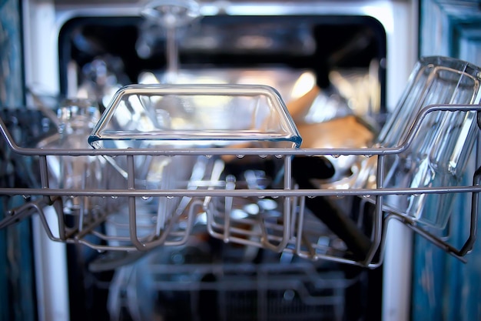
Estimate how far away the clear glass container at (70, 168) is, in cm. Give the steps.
Endpoints: (68, 99), (77, 213)
Actual span ≈ 14.7 cm
Span in pixels = √((77 - 68)² + (213 - 99)²) = 114 px
Focal length ≈ 330 px
Depth = focal length × actual span / span in pixels = 330 × 14.7 / 114 = 42.6 cm
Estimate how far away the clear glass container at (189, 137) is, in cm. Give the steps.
Endpoints: (88, 141), (300, 141)
Actual span ≈ 25.7 cm
Span in pixels = 300 - 88 = 212 px
Depth = focal length × actual span / span in pixels = 330 × 25.7 / 212 = 40.0 cm
